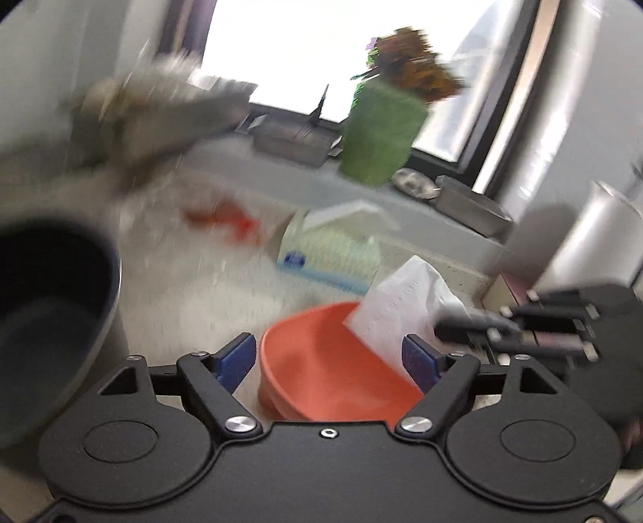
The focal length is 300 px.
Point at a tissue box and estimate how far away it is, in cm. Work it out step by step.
Location: (329, 253)
Edge pixels: (283, 236), (379, 266)
Span in the image = sqrt((379 - 283)^2 + (266 - 236)^2) = 101 px
True span: about 12.7 cm
Depth = focal length * true span / span in the image = 300 * 12.7 / 101 = 37.7 cm
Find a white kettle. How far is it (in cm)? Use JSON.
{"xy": [581, 264], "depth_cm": 30.1}
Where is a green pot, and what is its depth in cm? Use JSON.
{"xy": [382, 126], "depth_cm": 38.8}
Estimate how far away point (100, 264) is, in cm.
17.6
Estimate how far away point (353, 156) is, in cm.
43.1
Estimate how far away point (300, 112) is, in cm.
56.6
